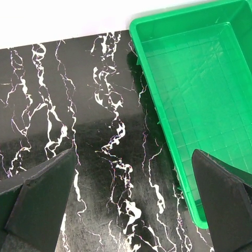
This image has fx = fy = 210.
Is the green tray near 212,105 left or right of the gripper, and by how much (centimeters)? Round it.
Estimate: 16 cm to the right.
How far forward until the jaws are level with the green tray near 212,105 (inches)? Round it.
Approx. 9 in.
